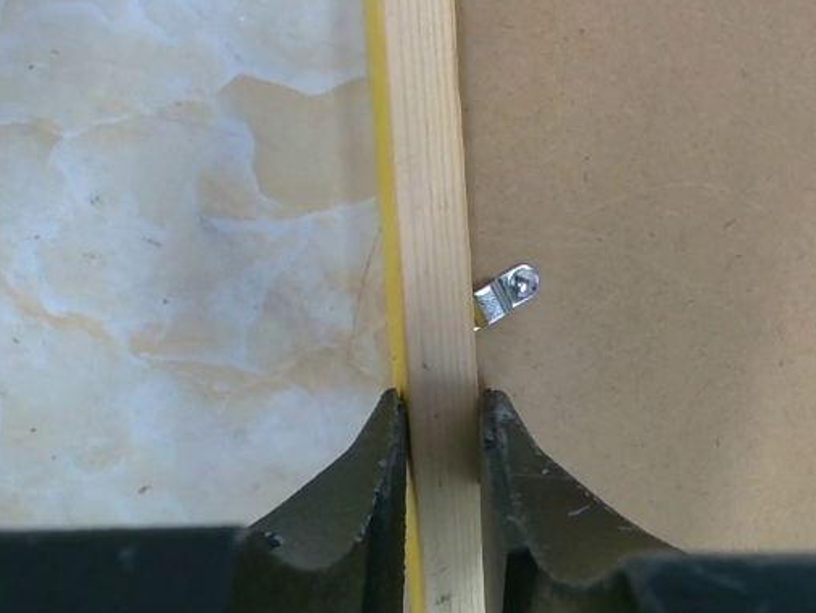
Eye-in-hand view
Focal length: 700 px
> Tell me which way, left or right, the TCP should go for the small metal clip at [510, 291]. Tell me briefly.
Right.
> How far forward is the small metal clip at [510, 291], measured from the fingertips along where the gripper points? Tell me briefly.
2.5 centimeters in the pointing direction.
